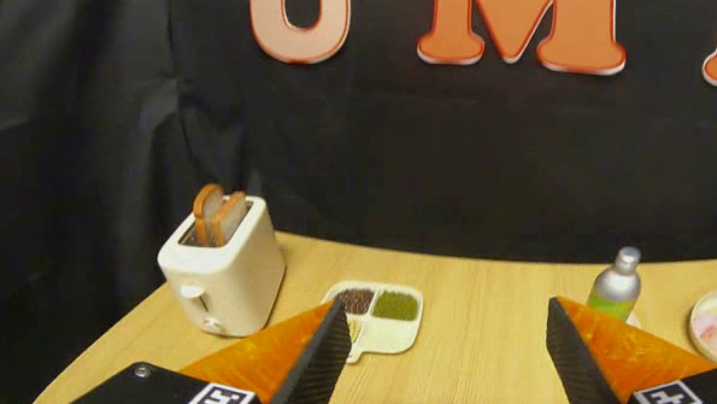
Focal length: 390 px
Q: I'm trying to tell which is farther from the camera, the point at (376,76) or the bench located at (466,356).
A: The point at (376,76)
